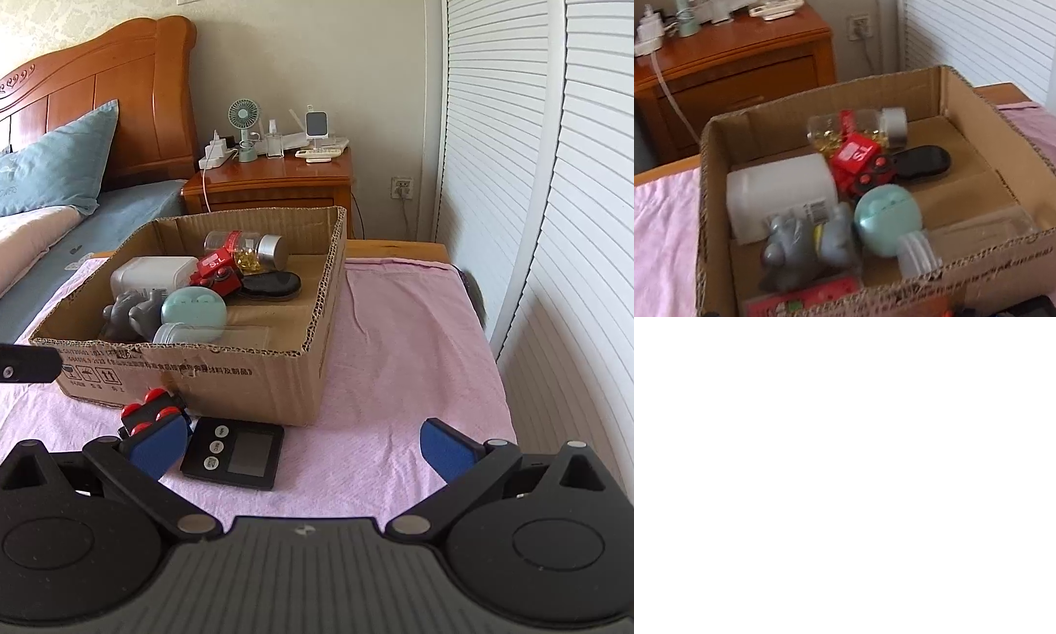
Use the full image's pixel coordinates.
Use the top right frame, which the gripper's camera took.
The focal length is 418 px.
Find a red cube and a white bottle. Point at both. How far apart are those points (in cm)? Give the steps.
Red cube: pixel (858, 156), depth ≈ 34.2 cm
White bottle: pixel (779, 190), depth ≈ 31.0 cm
Offset in the image plane ≈ 6.6 cm
Depth offset = 34.2 − 31.0 = 3.2 cm
Total distance = √(offset in the image plane² + depth offset²) = √(6.6² + 3.2²) = 7.3 cm
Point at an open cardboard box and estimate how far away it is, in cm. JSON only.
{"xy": [1031, 268], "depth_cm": 24.9}
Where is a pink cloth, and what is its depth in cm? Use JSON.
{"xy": [640, 246], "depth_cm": 36.3}
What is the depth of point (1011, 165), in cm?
33.3
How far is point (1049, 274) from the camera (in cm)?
26.3
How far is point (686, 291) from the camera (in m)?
0.324
